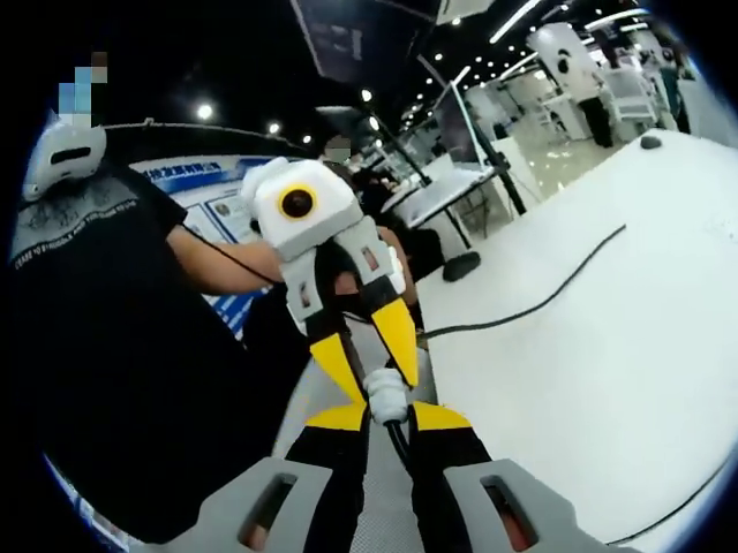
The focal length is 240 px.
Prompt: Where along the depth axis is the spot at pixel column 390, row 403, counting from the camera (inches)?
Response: 4.4

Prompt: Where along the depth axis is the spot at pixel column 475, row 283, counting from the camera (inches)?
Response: 19.0

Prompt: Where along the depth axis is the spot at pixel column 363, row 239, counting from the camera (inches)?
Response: 6.7

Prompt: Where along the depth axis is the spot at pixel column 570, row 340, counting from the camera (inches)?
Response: 9.5

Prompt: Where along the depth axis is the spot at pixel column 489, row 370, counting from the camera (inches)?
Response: 11.8

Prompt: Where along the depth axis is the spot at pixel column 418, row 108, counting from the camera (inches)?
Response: 170.3

